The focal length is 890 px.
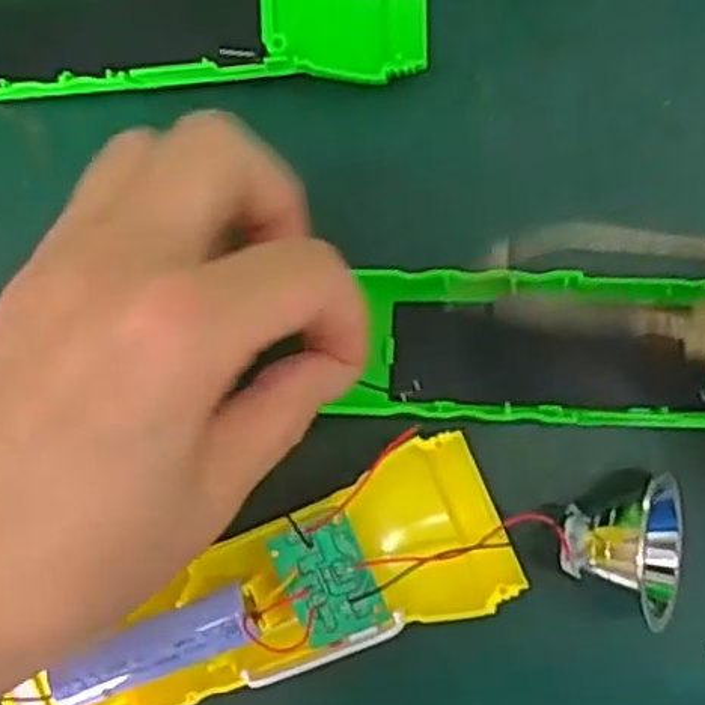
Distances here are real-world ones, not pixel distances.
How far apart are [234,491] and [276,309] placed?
0.144 ft

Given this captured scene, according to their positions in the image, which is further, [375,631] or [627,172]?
[627,172]

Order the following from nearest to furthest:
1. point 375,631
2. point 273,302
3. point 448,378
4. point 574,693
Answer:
point 273,302 → point 375,631 → point 574,693 → point 448,378

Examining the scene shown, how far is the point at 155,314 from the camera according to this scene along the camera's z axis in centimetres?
17.9

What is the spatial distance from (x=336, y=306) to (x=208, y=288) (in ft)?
0.147

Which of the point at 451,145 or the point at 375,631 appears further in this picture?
the point at 451,145

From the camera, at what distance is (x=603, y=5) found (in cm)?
28.2

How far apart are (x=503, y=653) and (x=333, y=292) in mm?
137

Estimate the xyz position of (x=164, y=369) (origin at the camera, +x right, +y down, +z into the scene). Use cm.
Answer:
(-3.8, 0.4, 17.8)

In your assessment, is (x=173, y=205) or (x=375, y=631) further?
(x=375, y=631)

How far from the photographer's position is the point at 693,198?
27.8 centimetres

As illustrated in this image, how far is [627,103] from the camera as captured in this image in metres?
0.279

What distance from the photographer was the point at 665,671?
0.273m

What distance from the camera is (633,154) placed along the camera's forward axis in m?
0.278

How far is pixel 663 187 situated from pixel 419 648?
15.9cm

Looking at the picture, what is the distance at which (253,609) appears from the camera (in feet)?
0.812

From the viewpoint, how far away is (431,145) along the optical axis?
10.92 inches

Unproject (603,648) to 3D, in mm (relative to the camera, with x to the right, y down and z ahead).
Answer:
(78, 93, 277)

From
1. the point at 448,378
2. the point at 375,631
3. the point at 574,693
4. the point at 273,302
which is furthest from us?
the point at 448,378

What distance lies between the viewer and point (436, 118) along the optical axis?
0.279 metres

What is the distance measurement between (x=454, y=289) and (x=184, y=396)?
10.8cm

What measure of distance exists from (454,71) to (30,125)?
132 mm

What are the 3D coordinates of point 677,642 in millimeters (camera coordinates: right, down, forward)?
(99, 89, 273)
